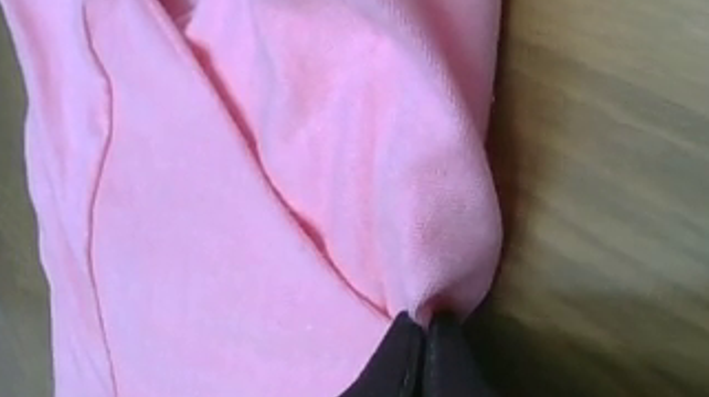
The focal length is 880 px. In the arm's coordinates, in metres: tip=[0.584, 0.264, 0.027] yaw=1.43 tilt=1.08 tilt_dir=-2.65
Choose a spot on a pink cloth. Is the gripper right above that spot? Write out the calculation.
Pink cloth: at (259, 89)
Spot straight below the gripper: (454, 326)
Gap right in the image ≈ -0.044 m
Gap up in the image ≈ 0.043 m
Image right, in the arm's axes = (cos(yaw), sin(yaw)) = (cos(1.43), sin(1.43)) = (0.140, 0.990)
Image up, in the arm's axes = (-sin(yaw), cos(yaw)) = (-0.990, 0.140)
Move = gap right × image right + gap up × image up = -0.044 × (0.140, 0.990) + 0.043 × (-0.990, 0.140) = (-0.049, -0.038) m
New position = tip + move = (0.584, 0.264) + (-0.049, -0.038) = (0.535, 0.226) m
Distance to move = √((-0.049)² + (-0.038)²) = 0.062 m
Lined up (within 0.02 m)? 0.062 ≥ 0.02, so no
